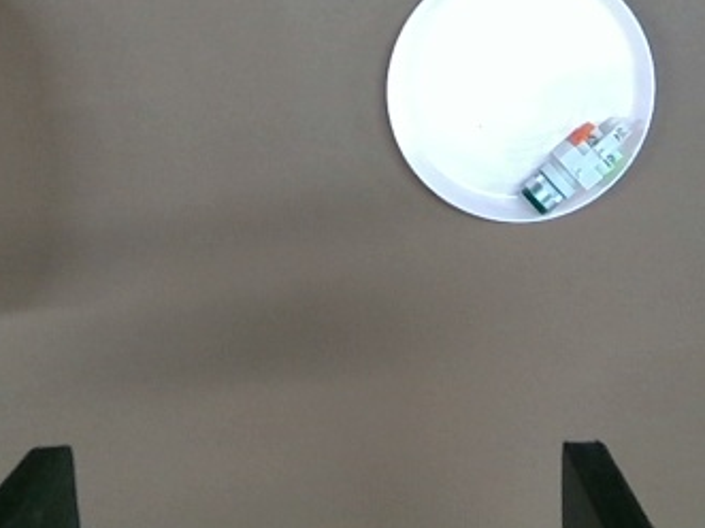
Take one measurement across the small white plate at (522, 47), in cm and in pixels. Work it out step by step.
True size ≈ 18.5 cm
Edges: (388, 89), (654, 89)
Size in the image = 654 − 388 = 266 px
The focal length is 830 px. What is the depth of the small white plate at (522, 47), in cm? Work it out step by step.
Distance = focal length × true size / size in the image = 830 × 18.5 / 266 = 57.7 cm
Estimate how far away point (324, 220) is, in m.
0.610
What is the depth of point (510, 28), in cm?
57.8
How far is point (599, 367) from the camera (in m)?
0.612
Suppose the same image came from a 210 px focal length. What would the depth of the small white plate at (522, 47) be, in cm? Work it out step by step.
Distance = focal length × true size / size in the image = 210 × 18.5 / 266 = 14.6 cm
